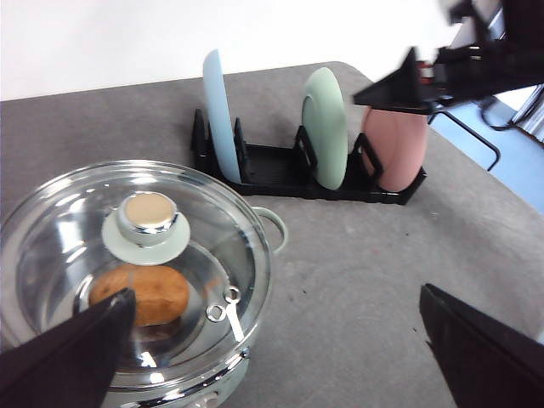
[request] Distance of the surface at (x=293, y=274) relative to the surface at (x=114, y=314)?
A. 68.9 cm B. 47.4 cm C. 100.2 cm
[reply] B
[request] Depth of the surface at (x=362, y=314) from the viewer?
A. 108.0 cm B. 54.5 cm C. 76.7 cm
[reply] B
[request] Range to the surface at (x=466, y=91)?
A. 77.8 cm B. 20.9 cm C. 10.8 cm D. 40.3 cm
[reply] D
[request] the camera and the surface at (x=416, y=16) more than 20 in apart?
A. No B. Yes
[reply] B
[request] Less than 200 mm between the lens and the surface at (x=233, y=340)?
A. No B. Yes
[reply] A
